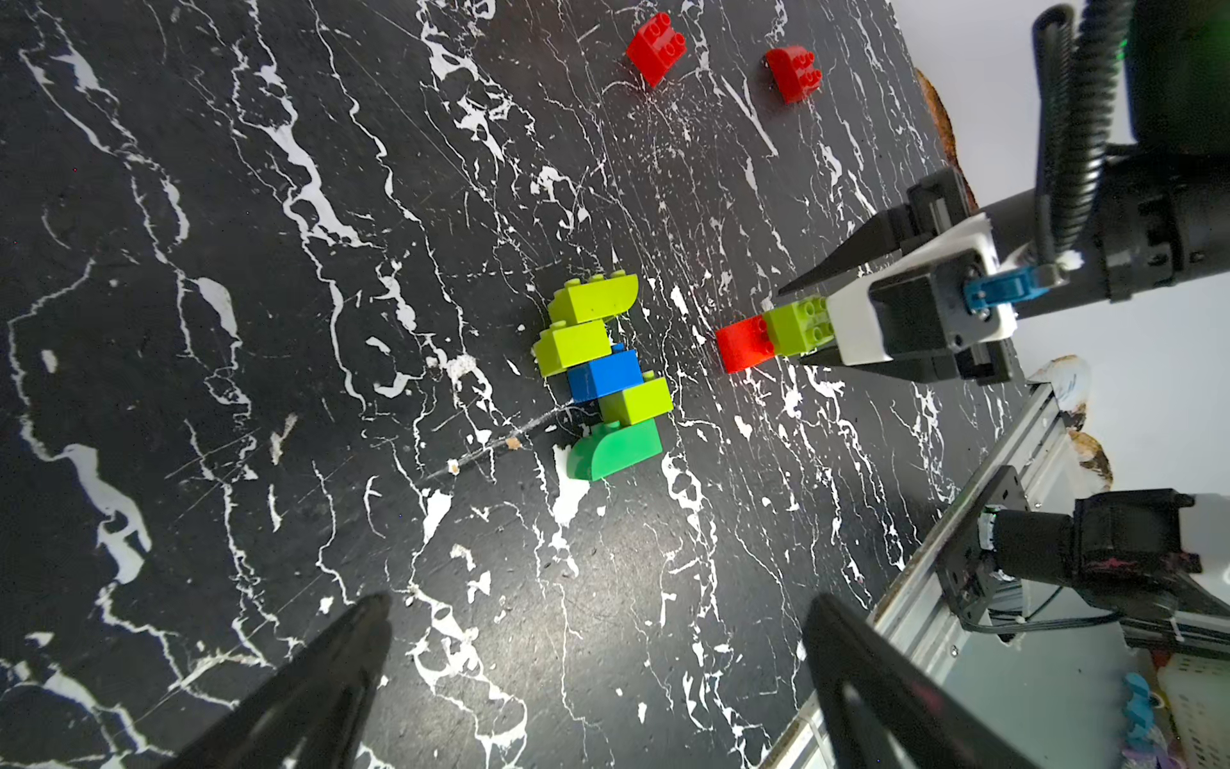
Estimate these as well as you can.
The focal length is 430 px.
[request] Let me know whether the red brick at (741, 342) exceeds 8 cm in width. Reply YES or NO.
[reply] NO
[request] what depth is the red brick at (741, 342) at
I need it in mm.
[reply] 303
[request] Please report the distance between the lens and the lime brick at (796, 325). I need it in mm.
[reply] 276
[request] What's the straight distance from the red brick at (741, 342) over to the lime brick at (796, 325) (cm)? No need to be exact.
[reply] 4
